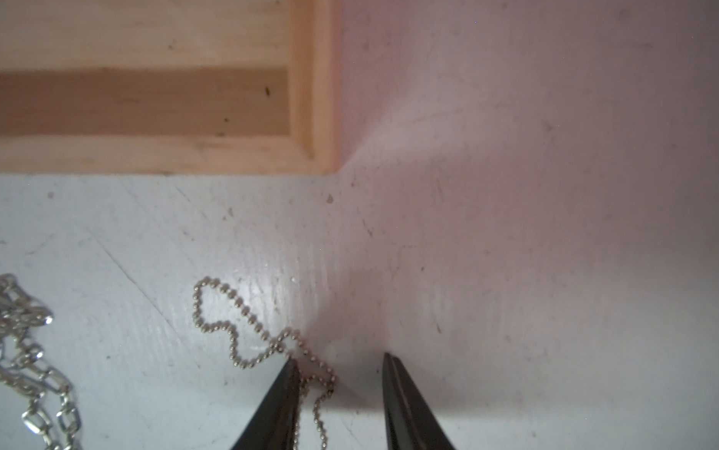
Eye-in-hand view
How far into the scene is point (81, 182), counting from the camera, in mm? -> about 86 mm
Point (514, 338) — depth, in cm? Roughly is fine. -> about 10 cm
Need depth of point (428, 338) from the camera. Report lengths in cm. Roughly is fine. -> about 10 cm
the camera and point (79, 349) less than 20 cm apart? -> yes
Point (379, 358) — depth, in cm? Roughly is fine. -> about 10 cm
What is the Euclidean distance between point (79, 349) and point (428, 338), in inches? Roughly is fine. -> about 6 in
